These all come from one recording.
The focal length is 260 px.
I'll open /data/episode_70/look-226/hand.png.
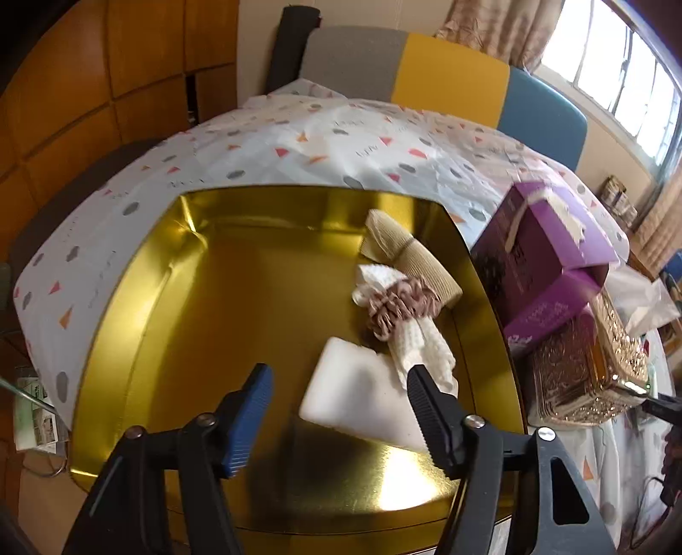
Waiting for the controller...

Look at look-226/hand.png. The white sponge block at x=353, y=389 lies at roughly 14.8 cm from the camera.
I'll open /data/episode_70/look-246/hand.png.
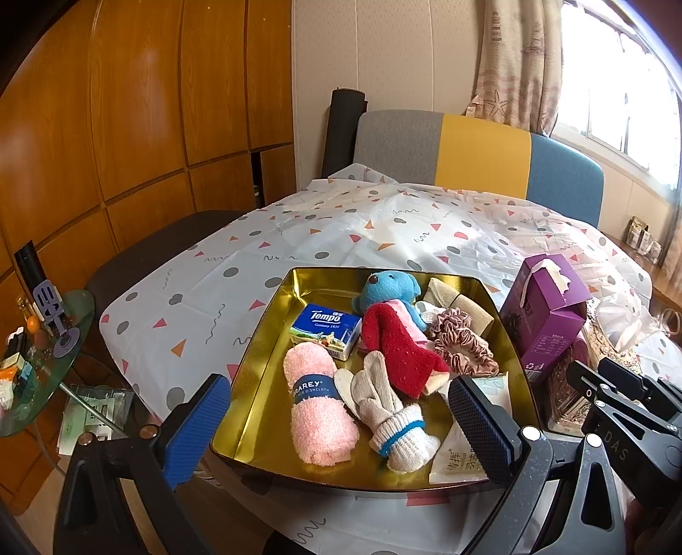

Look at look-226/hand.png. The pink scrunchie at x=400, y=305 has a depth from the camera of 16.3 cm.
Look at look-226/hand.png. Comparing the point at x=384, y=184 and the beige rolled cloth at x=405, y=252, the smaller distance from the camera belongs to the beige rolled cloth at x=405, y=252.
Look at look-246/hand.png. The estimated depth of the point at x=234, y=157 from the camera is 102.1 cm.
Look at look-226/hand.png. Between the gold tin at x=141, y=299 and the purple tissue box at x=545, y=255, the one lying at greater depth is the gold tin.
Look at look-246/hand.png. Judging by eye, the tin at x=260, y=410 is 24.1 cm from the camera.
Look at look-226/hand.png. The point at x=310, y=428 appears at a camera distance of 15.3 cm.
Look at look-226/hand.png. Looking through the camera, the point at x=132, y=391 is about 14.7 cm away.
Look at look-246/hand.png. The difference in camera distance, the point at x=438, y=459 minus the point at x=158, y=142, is -47.4 cm.
